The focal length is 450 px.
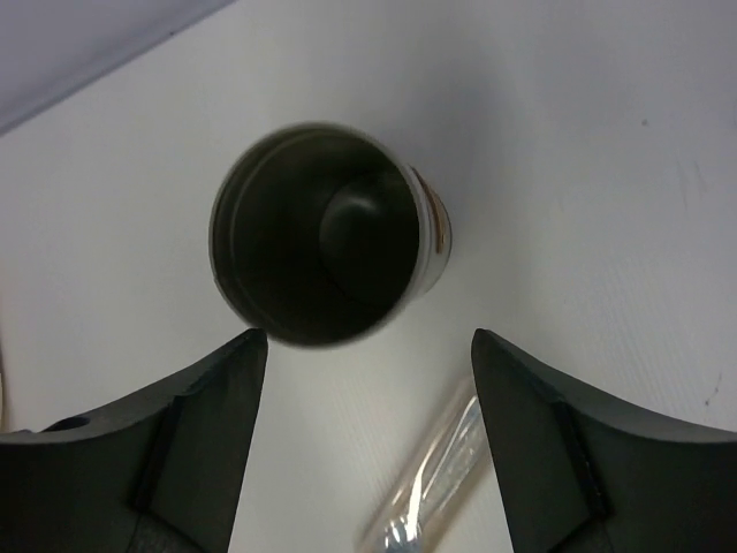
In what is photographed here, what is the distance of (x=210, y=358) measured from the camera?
0.112 meters

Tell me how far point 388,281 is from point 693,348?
0.720ft

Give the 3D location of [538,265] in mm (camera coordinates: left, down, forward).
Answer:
(-120, -12, 328)

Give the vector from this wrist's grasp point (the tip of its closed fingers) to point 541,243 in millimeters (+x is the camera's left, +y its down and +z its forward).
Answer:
(-124, -47, 177)

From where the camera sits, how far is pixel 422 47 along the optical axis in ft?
1.102

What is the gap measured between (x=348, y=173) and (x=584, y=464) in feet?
0.959

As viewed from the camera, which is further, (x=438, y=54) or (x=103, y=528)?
(x=438, y=54)

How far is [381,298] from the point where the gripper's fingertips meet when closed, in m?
0.209

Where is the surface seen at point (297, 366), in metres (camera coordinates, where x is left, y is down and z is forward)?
(0.064, 0.072, 0.382)

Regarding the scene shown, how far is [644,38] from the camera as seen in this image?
0.300 meters

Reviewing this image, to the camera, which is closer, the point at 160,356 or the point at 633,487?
the point at 633,487

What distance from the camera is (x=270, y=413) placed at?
392 millimetres

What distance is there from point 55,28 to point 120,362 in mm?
285

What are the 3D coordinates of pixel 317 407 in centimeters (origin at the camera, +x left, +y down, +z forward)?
(4.7, 10.6, 38.1)

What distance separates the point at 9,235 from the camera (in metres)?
0.448

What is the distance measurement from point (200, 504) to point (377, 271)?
0.272 m

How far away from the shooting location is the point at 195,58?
382 mm

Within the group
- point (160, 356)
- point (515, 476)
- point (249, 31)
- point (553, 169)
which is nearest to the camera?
point (515, 476)

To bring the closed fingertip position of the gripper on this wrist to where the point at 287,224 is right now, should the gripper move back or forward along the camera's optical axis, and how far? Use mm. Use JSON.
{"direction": "forward", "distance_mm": 158}

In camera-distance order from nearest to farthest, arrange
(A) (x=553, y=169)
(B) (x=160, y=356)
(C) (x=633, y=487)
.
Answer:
1. (C) (x=633, y=487)
2. (A) (x=553, y=169)
3. (B) (x=160, y=356)

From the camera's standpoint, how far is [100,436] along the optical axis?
6.5cm

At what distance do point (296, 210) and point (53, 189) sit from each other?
28.2cm

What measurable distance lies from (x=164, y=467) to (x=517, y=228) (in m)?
0.297

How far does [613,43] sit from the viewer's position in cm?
30.5

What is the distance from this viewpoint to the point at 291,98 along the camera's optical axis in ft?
1.194

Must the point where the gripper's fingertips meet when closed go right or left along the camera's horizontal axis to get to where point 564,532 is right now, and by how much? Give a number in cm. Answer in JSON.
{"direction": "right", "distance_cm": 3.7}

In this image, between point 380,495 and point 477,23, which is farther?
point 380,495
